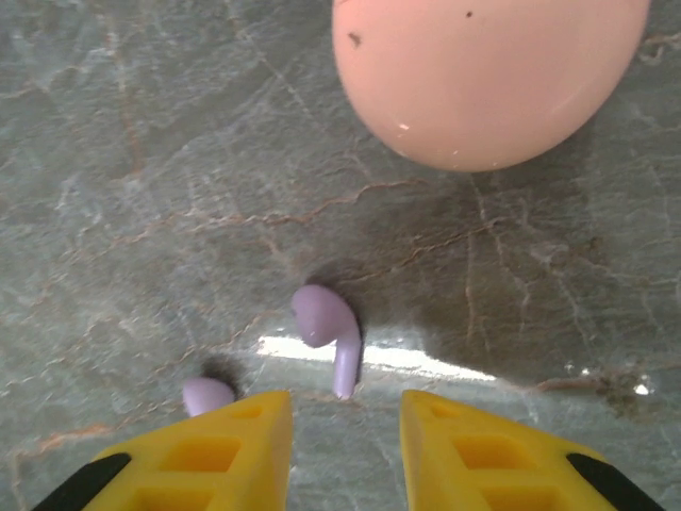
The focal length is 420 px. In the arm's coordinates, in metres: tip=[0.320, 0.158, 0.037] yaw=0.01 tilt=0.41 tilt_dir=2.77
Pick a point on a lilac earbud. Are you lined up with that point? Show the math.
Lilac earbud: at (325, 318)
Where the gripper would land: (374, 361)
Offset right in the image ≈ -0.010 m
Offset up in the image ≈ 0.015 m
Image right, in the arm's axes = (cos(yaw), sin(yaw)) = (cos(0.01), sin(0.01)) = (1.000, 0.010)
Image up, in the arm's axes = (-sin(yaw), cos(yaw)) = (-0.010, 1.000)
Move = offset right · image right + offset up · image up = -0.010 · (1.000, 0.010) + 0.015 · (-0.010, 1.000) = (-0.010, 0.015) m
New position = tip + move = (0.320, 0.158) + (-0.010, 0.015) = (0.310, 0.173) m
Length of the move = √((-0.010)² + 0.015²) = 0.018 m
Lined up (within 0.02 m)? 0.018 < 0.02, so yes
